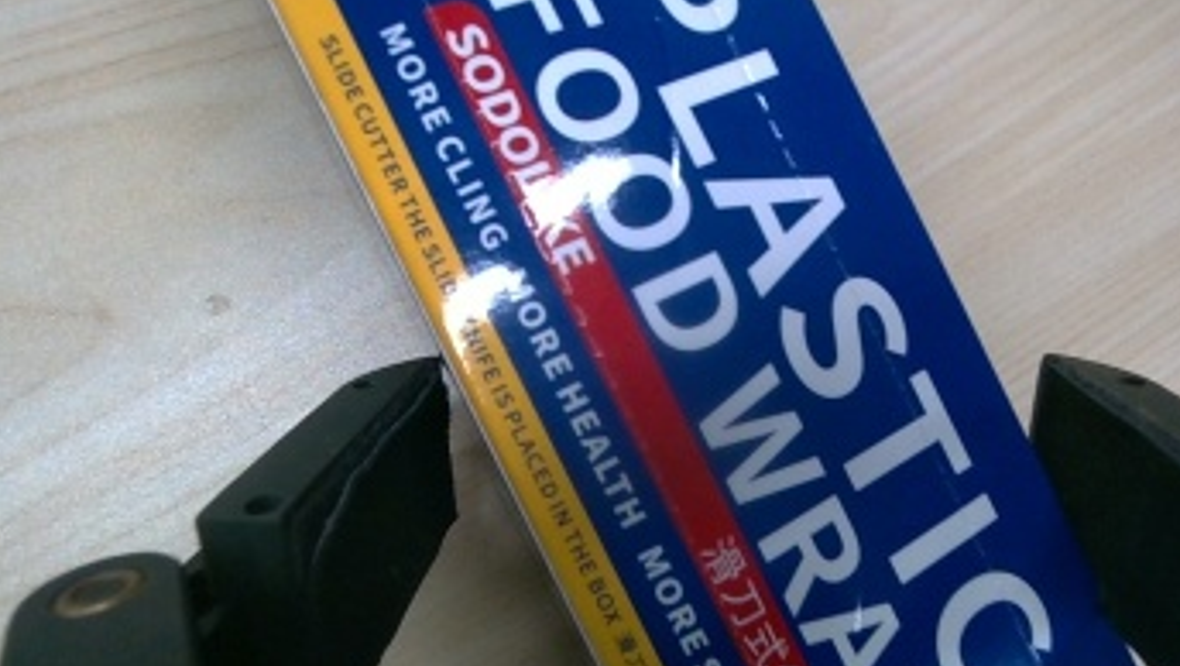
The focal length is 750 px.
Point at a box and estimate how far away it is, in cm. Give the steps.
Position in the image: (598, 111)
Endpoints: (494, 454), (928, 241)
Size in the image = sqrt((928 - 494)^2 + (454 - 241)^2) = 483 px
Real size ≈ 4.5 cm
Depth = focal length * real size / size in the image = 750 * 4.5 / 483 = 7.0 cm
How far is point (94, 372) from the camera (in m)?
0.10
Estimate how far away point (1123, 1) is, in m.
0.16
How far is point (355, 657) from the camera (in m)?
0.07
